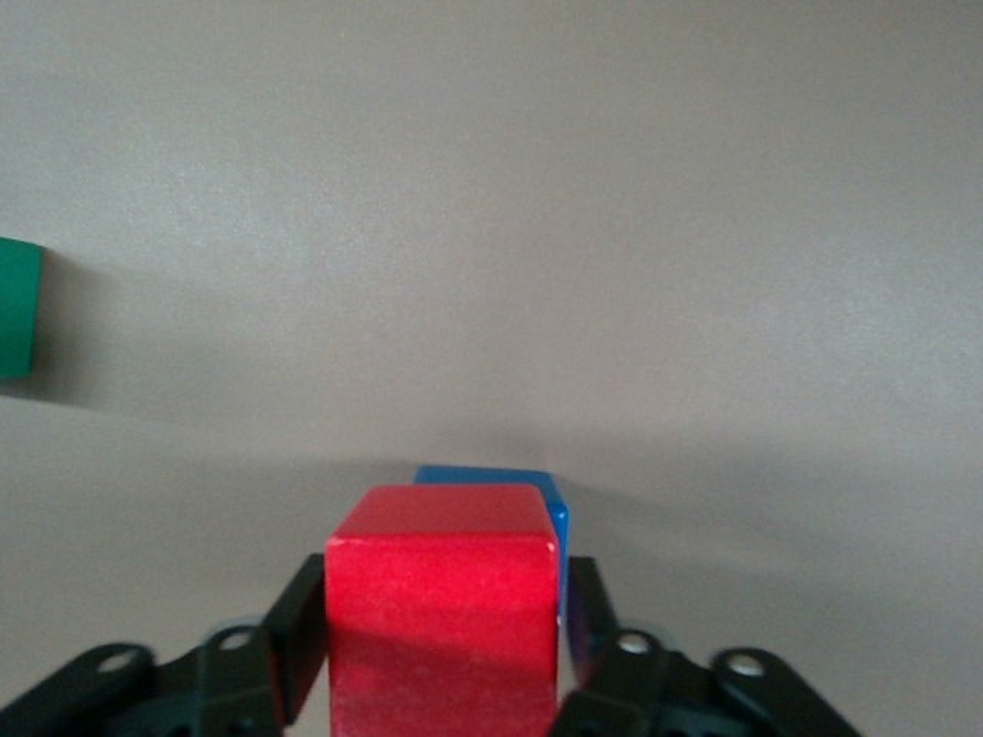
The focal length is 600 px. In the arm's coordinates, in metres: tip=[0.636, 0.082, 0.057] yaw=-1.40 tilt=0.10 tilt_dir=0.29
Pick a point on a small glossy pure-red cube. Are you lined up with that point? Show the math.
Small glossy pure-red cube: pixel (443, 607)
Where the gripper would land: (456, 587)
Offset right in the image ≈ 0.000 m
Offset up in the image ≈ 0.010 m (measured parallel to the ground, though from here the point appears below the landing spot)
Image right, in the arm's axes = (cos(yaw), sin(yaw)) = (cos(-1.40), sin(-1.40)) = (0.170, -0.985)
Image up, in the arm's axes = (-sin(yaw), cos(yaw)) = (0.985, 0.170)
Move = offset right × image right + offset up × image up = 0.000 × (0.170, -0.985) + 0.010 × (0.985, 0.170) = (0.010, 0.002) m
New position = tip + move = (0.636, 0.082) + (0.010, 0.002) = (0.646, 0.084) m
Distance to move = √(0.010² + 0.002²) = 0.010 m
Lined up (within 0.02 m)? 0.010 < 0.02, so yes
